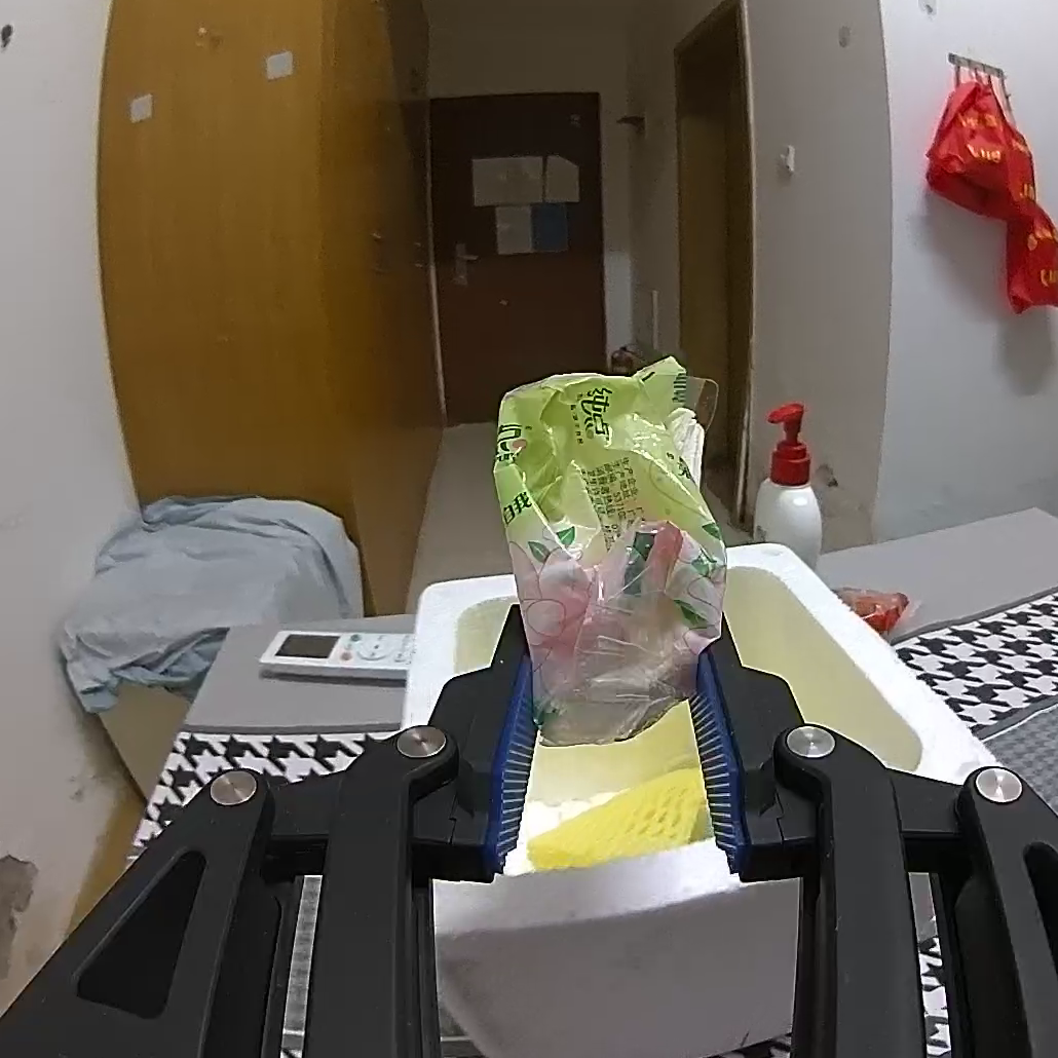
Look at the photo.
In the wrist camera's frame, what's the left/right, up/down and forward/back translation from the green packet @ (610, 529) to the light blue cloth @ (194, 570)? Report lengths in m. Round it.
0.83 left; 0.21 down; 0.93 forward

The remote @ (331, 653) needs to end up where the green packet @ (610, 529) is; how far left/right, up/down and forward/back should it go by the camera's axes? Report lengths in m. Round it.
0.22 right; 0.14 up; 0.34 back

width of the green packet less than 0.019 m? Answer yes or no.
No.

